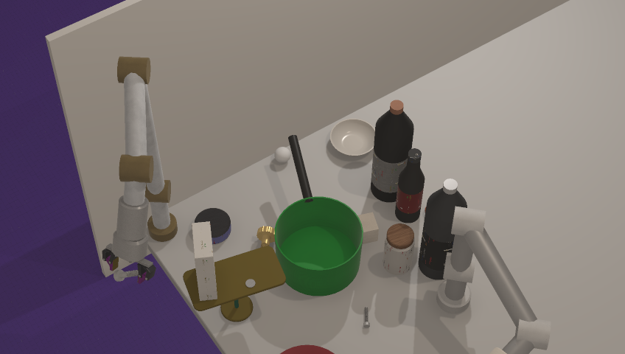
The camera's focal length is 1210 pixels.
<question>The bottle at [390, 151] to the spot at pixel [62, 206], how far?</question>
<answer>1.30 meters</answer>
<question>So is the jar at [399, 249] further from the camera than 7 meters, would you say? True or false?</question>
<answer>false</answer>
<question>Find the distance between the box at [204, 260] and the camera.</question>
<answer>2.47 meters</answer>
